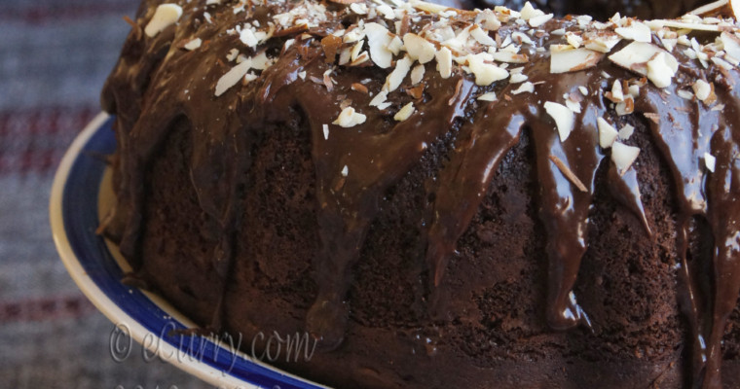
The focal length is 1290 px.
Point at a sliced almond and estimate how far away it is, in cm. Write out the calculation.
Pixel: (644, 56)
Edge pixels: (614, 53), (677, 69)
Apparent span = sqrt((677 - 614)^2 + (69 - 53)^2) = 65 px
Physical span: about 1.3 cm
Distance from the camera = focal length * physical span / apparent span = 1290 * 1.3 / 65 = 25.8 cm
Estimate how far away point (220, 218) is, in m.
0.285
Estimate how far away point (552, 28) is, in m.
0.273
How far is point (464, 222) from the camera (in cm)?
25.7
